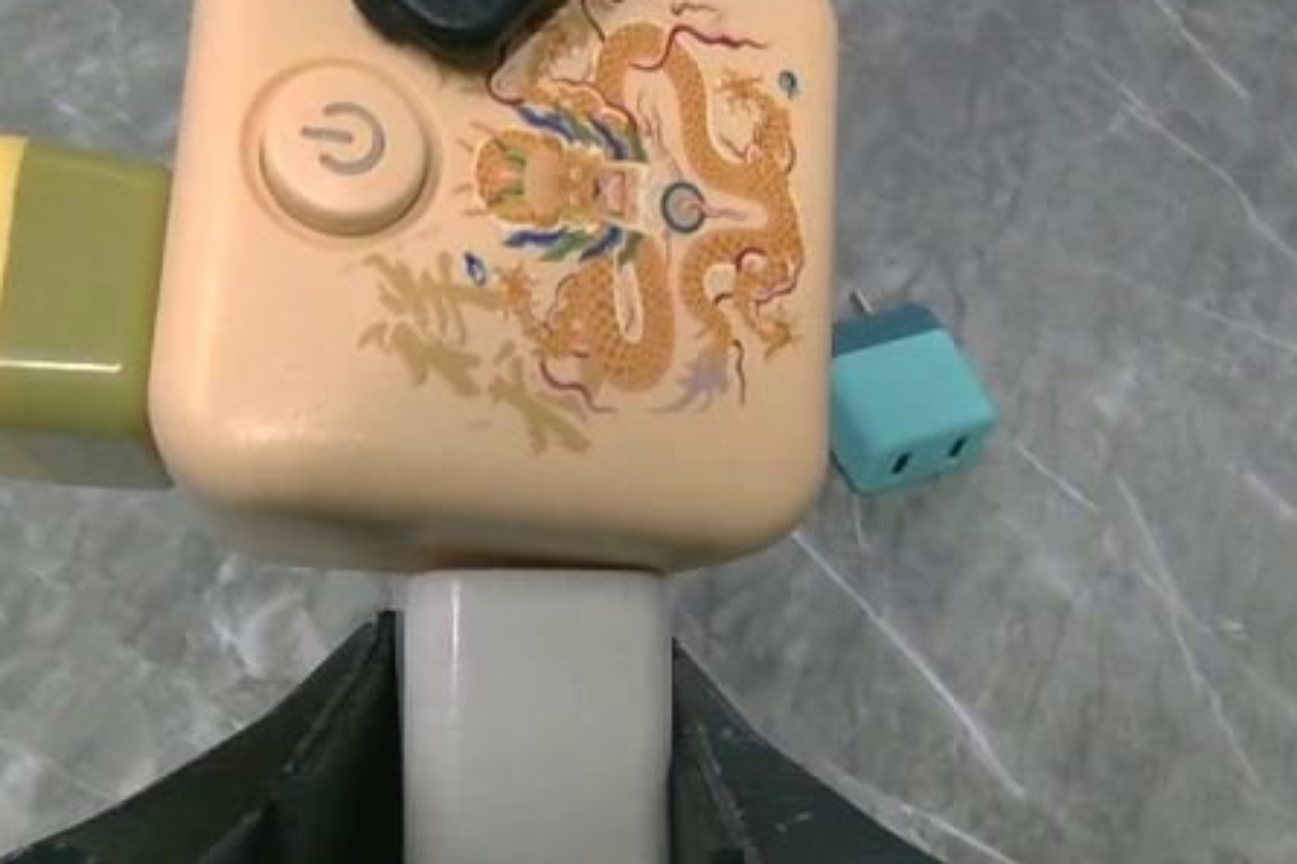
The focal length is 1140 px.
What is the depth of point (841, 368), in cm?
31.7
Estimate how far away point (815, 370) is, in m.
0.096
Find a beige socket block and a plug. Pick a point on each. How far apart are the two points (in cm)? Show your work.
Beige socket block: at (495, 315), depth ≈ 9.0 cm
Plug: at (914, 417), depth ≈ 31.0 cm
Difference across the image ≈ 9.9 cm
Depth difference = 31.0 - 9.0 = 22.0 cm
Straight-line distance = √(difference across the image² + depth difference²) = √(9.9² + 22.0²) = 24.1 cm
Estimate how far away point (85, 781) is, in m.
0.274
